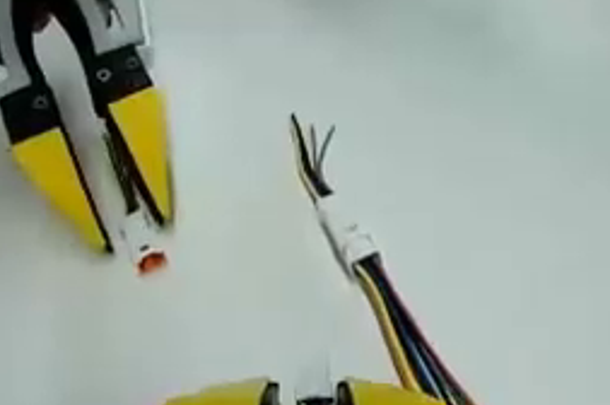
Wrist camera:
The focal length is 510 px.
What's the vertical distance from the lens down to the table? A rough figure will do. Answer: The camera is at 5 inches.
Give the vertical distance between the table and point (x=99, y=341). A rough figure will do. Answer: It's 0 inches up.
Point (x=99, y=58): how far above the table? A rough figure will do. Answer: Its height is 2 inches.
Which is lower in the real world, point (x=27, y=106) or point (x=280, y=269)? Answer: It's point (x=280, y=269).
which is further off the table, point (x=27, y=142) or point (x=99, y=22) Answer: Point (x=99, y=22) is higher.
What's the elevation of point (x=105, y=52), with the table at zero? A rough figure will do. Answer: It's 2 inches up.
